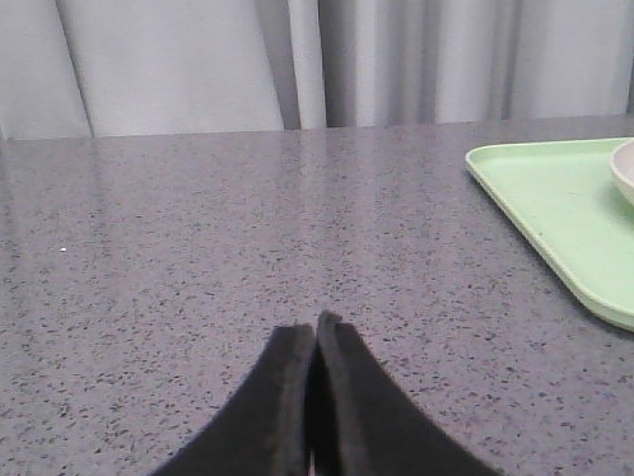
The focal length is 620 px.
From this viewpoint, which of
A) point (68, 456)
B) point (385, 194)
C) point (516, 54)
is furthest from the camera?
point (516, 54)

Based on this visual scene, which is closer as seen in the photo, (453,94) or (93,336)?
(93,336)

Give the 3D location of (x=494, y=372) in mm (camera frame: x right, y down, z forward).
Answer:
(72, 55, 257)

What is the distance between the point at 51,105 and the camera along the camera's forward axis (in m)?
0.624

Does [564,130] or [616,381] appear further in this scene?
[564,130]

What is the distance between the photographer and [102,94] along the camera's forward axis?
622mm

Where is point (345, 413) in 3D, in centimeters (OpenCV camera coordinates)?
(0.4, 2.4, 8.5)

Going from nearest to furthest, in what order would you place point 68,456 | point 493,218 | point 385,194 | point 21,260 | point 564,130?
point 68,456 < point 21,260 < point 493,218 < point 385,194 < point 564,130

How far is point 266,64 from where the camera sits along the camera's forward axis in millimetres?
619

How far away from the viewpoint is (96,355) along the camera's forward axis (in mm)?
281

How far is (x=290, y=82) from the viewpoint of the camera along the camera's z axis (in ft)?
2.082

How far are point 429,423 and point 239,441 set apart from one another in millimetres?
25

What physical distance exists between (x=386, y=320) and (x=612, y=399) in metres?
0.100

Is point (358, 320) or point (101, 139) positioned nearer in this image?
point (358, 320)

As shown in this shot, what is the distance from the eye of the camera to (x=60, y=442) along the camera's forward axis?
0.760 ft

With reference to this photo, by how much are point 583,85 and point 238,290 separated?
0.478m

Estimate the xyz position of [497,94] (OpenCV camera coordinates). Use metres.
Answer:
(0.188, -0.150, 0.651)

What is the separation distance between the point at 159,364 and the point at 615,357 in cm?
19.2

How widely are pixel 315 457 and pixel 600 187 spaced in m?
0.393

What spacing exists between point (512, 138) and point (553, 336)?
0.337 m

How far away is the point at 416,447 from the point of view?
76mm

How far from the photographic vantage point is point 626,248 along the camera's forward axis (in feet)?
1.150

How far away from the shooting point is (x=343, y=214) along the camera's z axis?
42.1cm
